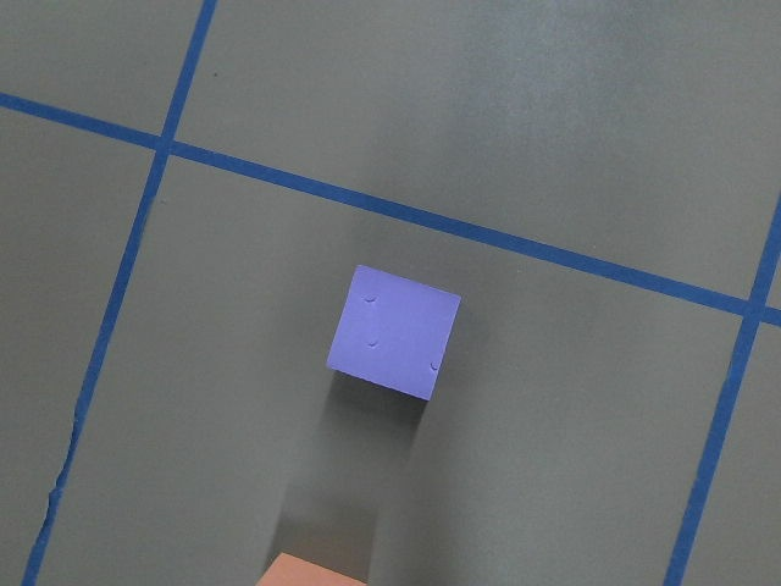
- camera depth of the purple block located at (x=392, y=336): 314 millimetres
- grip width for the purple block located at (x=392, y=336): 60 millimetres
